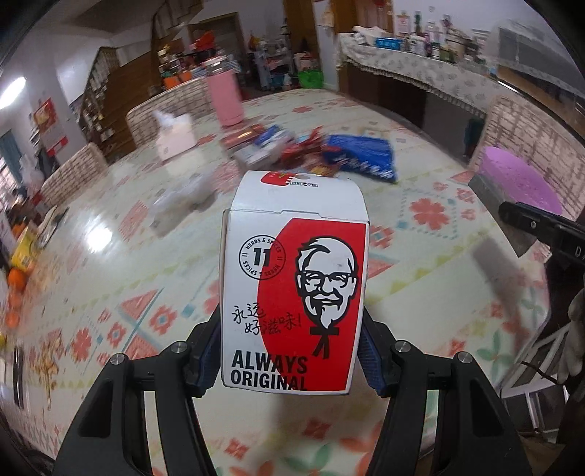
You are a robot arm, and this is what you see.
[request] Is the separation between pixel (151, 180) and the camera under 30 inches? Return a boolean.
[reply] True
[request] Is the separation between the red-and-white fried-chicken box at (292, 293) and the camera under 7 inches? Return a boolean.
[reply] True
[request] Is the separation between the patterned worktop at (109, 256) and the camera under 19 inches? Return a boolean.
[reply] True
